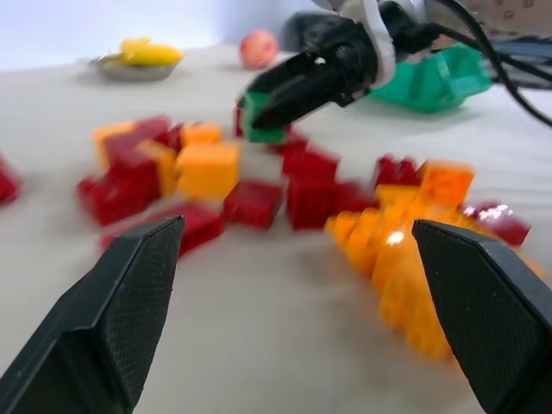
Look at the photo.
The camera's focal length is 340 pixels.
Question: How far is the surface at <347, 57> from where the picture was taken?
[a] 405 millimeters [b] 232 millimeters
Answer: b

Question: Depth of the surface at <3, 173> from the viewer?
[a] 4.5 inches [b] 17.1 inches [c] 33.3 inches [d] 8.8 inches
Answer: d

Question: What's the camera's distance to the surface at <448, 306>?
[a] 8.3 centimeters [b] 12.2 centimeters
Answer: a

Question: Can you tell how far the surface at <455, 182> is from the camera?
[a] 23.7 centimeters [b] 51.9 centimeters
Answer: a

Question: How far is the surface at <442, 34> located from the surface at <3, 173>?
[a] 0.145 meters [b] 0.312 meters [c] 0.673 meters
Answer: b

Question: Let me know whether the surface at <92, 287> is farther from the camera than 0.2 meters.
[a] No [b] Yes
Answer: a

